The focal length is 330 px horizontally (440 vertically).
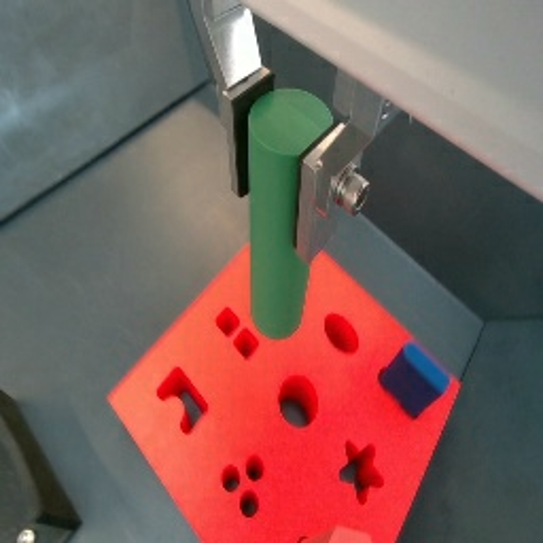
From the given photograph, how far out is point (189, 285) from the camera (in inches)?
15.51

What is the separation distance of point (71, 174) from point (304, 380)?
37.3 centimetres

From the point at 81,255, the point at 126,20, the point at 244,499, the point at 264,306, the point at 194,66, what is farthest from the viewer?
the point at 194,66

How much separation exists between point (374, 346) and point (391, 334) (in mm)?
22

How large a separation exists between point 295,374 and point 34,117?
0.408 meters

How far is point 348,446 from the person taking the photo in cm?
28.9

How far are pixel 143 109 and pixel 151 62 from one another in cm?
5.8

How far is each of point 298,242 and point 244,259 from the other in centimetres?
21.4

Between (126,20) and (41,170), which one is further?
(126,20)

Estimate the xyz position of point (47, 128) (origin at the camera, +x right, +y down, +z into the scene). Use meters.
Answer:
(-0.285, -0.140, 0.428)

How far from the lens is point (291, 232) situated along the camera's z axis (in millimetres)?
146

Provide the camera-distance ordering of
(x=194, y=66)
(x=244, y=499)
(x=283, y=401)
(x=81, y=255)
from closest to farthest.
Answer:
(x=244, y=499) < (x=283, y=401) < (x=81, y=255) < (x=194, y=66)

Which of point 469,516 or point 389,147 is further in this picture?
point 389,147

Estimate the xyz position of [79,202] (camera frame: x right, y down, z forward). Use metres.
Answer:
(-0.245, -0.068, 0.433)

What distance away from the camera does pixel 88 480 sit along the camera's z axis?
30.0 cm

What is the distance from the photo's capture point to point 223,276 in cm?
34.4

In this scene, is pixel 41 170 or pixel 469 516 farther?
pixel 41 170

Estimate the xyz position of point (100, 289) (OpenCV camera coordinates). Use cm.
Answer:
(-19.1, 1.6, 38.2)

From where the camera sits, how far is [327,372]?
0.310m

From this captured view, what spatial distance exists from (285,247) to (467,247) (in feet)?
1.081

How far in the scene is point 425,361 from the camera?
0.872 ft

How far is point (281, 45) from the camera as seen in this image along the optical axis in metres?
0.457

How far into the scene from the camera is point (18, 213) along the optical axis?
16.42 inches
